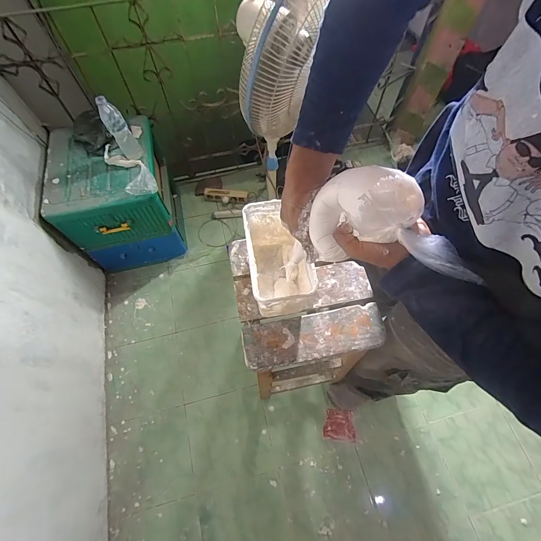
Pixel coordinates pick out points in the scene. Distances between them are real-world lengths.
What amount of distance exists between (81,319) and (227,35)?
3.930ft

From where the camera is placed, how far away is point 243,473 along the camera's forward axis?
108.4 centimetres

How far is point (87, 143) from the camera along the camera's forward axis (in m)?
1.11

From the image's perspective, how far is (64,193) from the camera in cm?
104.2

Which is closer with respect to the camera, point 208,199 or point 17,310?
point 17,310

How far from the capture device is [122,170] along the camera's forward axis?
3.536 ft

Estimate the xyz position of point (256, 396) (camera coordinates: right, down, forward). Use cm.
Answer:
(-5.6, 50.5, 119.0)

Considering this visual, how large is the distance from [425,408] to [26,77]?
1.86 m

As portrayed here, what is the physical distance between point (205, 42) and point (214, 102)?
0.22m

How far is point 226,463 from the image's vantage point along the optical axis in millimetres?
1097

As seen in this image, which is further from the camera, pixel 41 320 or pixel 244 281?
pixel 41 320

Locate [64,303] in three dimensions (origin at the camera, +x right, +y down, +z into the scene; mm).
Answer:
(-739, 117, 1059)

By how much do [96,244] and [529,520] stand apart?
1.86 m

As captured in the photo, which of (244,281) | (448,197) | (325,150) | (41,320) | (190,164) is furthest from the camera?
(190,164)

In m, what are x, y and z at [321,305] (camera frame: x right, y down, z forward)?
(0.109, 0.075, 0.629)

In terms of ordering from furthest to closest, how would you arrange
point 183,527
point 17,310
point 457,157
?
1. point 183,527
2. point 17,310
3. point 457,157

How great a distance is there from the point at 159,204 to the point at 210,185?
0.57m

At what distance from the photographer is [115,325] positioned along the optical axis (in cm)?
130.5

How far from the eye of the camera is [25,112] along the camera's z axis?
104.4cm

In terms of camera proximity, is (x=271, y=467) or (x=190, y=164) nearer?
(x=271, y=467)

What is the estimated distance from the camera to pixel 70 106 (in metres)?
1.12

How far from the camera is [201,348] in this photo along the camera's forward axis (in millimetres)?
1258

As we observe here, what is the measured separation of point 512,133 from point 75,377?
129.4 cm
